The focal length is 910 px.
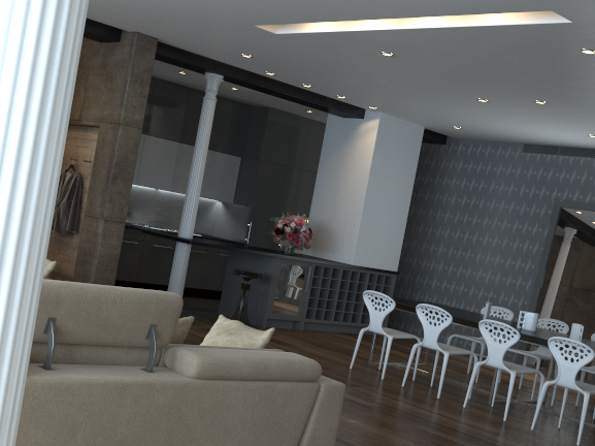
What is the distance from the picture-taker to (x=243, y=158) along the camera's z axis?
14105 millimetres

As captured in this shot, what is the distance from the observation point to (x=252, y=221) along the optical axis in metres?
13.9

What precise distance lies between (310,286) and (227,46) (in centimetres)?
361

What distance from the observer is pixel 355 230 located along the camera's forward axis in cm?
1223

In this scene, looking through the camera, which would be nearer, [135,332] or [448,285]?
[135,332]

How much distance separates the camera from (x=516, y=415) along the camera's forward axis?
27.1 feet

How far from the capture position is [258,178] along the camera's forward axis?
1385cm

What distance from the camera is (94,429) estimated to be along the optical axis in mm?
3696

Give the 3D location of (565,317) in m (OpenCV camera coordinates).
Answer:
(3.43, 1.21, 11.68)

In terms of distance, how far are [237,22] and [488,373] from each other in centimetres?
535

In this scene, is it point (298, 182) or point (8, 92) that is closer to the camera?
point (8, 92)

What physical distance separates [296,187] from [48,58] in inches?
516

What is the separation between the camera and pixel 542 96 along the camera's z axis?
897cm

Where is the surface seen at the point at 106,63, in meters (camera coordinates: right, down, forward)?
(-2.05, -1.71, 9.89)

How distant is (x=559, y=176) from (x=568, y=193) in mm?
286

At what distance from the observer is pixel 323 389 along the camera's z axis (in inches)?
181

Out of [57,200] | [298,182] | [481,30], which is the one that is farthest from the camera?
[298,182]

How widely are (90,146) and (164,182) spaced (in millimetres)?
3125

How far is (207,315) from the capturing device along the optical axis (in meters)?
11.5

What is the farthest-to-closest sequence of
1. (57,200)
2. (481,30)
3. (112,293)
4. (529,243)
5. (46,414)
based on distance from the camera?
(529,243) → (57,200) → (481,30) → (112,293) → (46,414)

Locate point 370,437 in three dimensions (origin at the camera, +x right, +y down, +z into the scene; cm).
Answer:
(50, 147, 625)

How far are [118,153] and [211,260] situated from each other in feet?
13.6

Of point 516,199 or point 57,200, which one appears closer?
point 57,200
